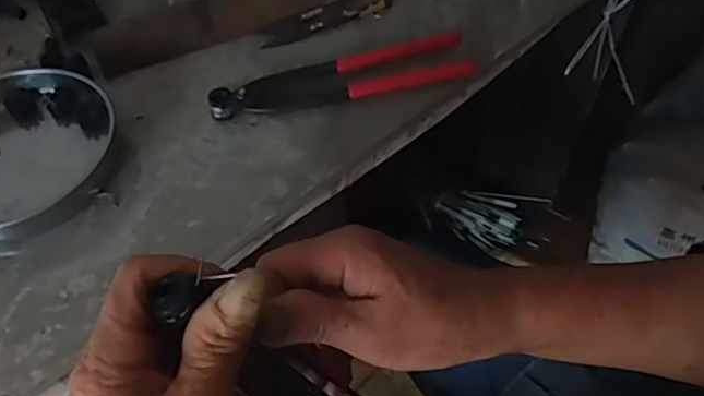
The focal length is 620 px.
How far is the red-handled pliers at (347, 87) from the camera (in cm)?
45.7
